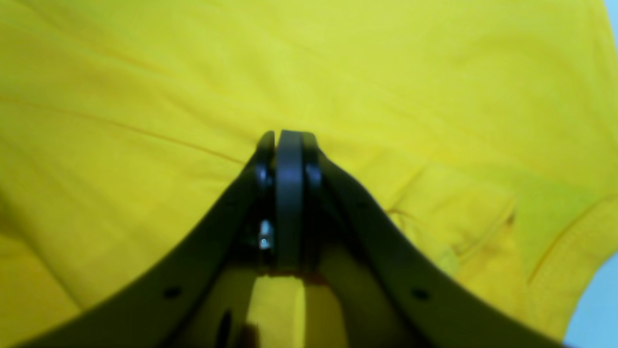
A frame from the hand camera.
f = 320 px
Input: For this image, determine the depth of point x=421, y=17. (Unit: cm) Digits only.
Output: 16.9
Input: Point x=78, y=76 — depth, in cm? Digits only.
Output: 13.2
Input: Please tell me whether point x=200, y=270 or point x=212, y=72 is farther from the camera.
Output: point x=212, y=72
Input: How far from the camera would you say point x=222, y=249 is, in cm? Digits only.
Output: 6.8
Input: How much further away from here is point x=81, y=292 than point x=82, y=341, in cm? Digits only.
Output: 6.6
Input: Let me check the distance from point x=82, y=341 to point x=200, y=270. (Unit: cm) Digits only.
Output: 2.1
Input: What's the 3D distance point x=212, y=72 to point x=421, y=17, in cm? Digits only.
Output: 11.0
